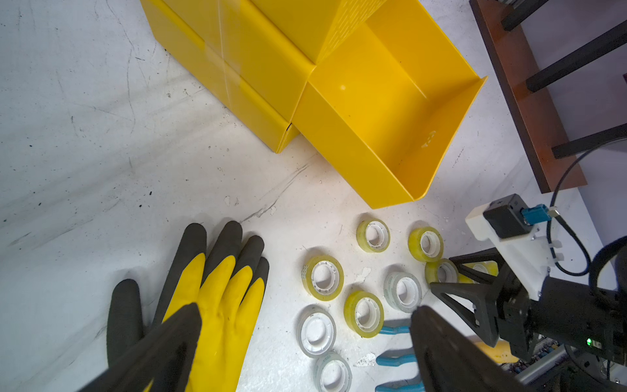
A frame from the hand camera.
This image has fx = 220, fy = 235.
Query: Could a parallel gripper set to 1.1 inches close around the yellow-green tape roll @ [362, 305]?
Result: No
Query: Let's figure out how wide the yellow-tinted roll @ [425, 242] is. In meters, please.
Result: Around 0.054 meters, I'd say.
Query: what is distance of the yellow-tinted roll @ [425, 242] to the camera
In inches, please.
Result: Maybe 13.0 inches.
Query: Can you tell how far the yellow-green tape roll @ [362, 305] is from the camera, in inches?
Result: Looks like 11.2 inches.
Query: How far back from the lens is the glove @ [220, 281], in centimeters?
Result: It's roughly 21.8 centimeters from the lens.
